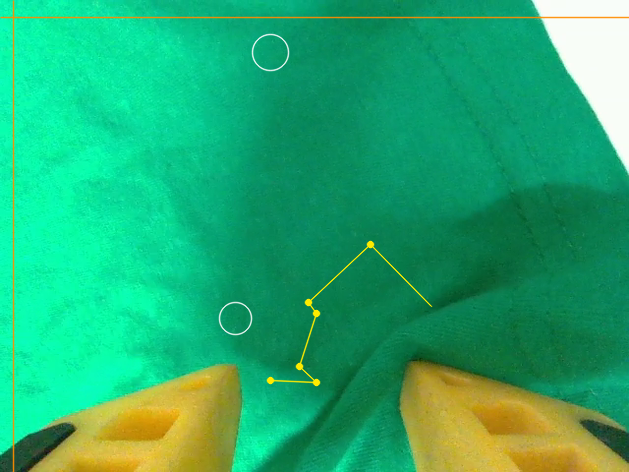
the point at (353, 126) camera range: 9.6 cm
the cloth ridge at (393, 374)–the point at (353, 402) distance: 1.3 cm
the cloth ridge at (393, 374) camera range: 9.1 cm
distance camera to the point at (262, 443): 10.4 cm
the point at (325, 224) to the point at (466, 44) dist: 5.3 cm
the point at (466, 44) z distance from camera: 8.7 cm
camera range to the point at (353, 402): 9.4 cm
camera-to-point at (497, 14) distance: 8.4 cm
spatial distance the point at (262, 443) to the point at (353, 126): 8.7 cm
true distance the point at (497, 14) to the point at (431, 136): 2.9 cm
